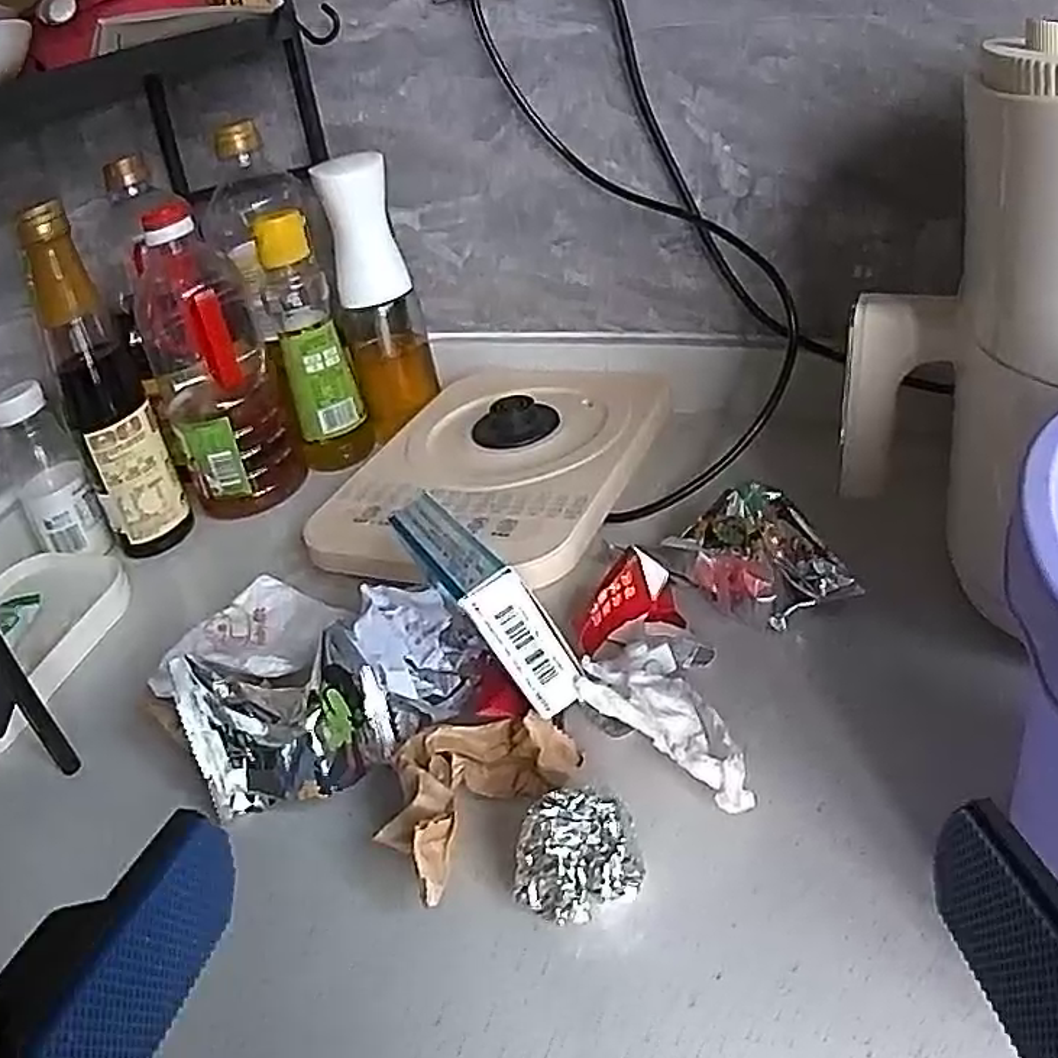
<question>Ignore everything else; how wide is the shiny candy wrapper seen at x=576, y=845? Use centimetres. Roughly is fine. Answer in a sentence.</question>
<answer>The true width of the shiny candy wrapper seen at x=576, y=845 is 4 centimetres.</answer>
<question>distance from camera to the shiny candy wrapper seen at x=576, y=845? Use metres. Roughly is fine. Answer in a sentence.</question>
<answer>The camera is separated from the shiny candy wrapper seen at x=576, y=845 by 0.29 metres.</answer>
